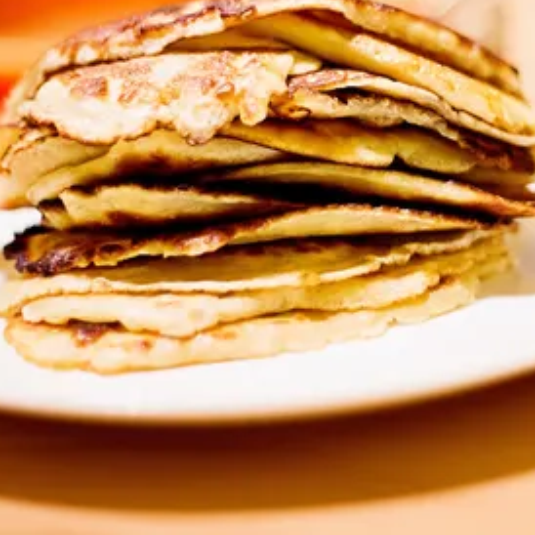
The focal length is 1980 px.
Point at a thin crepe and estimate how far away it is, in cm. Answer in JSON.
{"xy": [250, 8], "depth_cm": 49.3}
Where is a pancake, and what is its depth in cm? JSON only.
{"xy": [282, 196], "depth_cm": 50.7}
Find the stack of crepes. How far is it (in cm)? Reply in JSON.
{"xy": [252, 180], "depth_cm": 50.6}
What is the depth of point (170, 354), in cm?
47.3
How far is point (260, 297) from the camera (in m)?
0.488
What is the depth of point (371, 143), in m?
0.501
